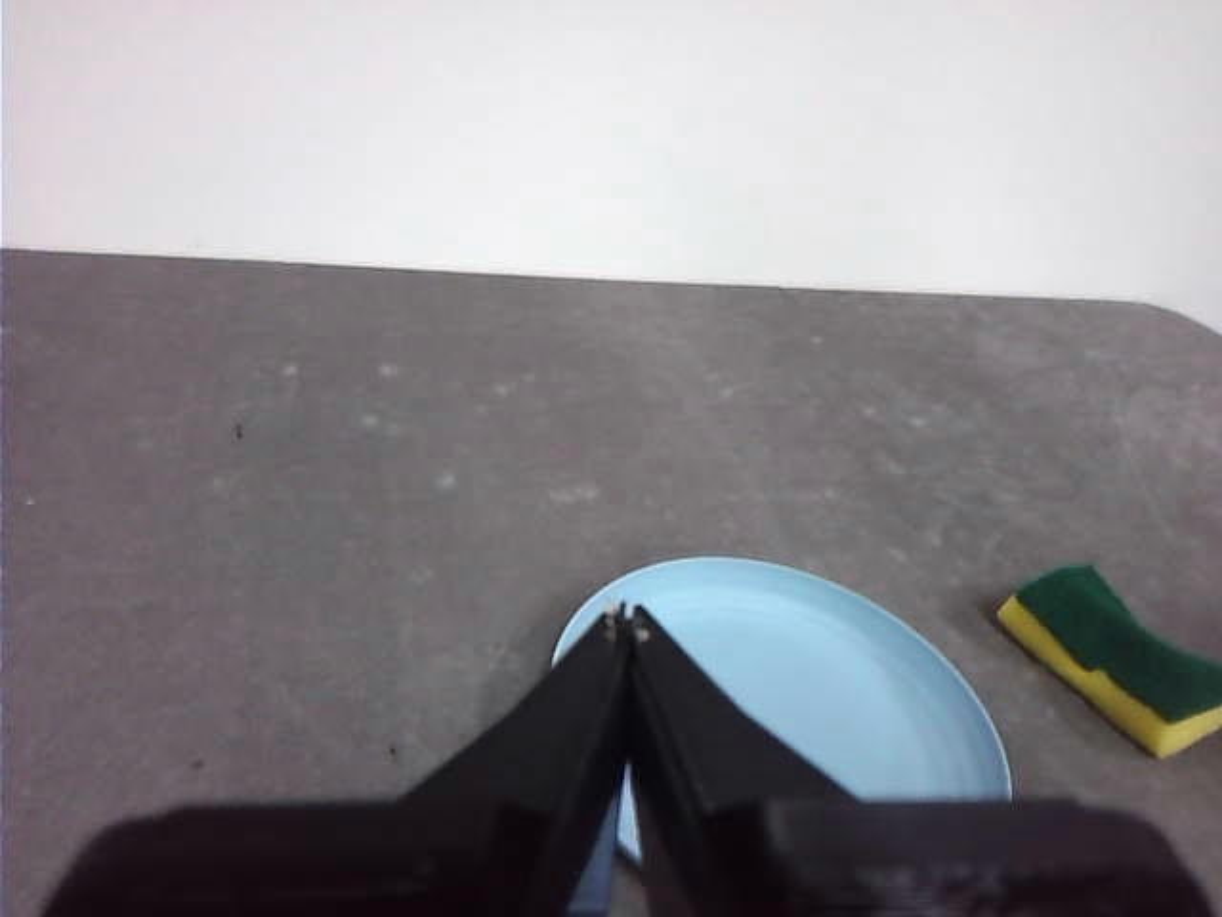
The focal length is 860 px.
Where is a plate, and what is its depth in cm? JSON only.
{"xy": [821, 669], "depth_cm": 43.6}
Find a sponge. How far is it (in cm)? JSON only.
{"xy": [1117, 656], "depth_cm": 44.3}
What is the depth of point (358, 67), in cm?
68.6
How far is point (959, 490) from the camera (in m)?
0.62
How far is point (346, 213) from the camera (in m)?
0.75
